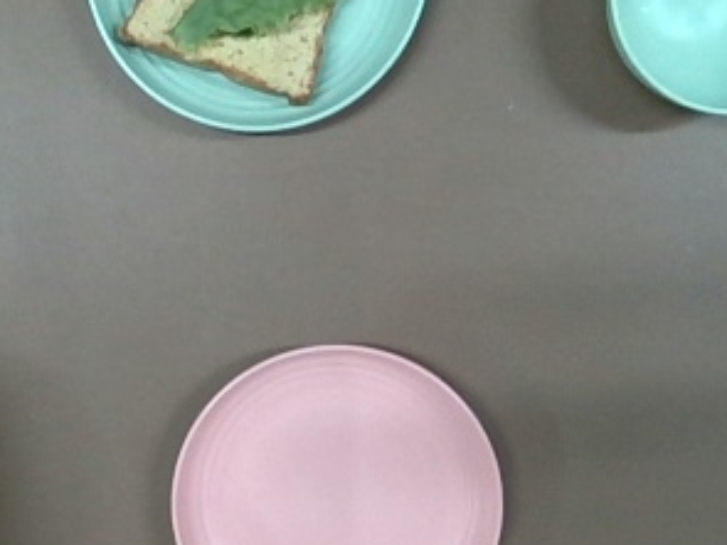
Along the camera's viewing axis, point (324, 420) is 0.588 m out.
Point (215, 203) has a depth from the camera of 0.576 m.
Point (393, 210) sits 0.585 m from the camera.
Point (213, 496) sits 0.581 m from the camera.
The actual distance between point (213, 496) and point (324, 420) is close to 0.084 m.
